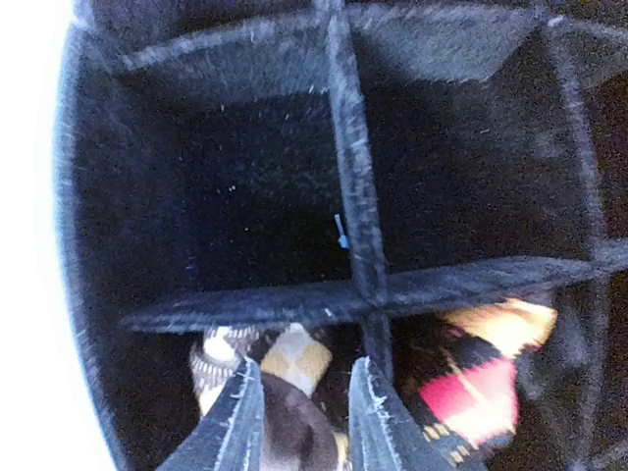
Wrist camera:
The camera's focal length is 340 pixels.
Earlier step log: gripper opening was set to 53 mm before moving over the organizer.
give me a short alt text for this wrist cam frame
Gripper over a dark divided organizer with patterned socks
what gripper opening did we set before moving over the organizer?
53 mm
What distance is the red-and-orange sock near 471,388 from the camera at?
About 9.3 centimetres.
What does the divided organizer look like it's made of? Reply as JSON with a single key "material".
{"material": "fabric or felt"}
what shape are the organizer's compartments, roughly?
Roughly square
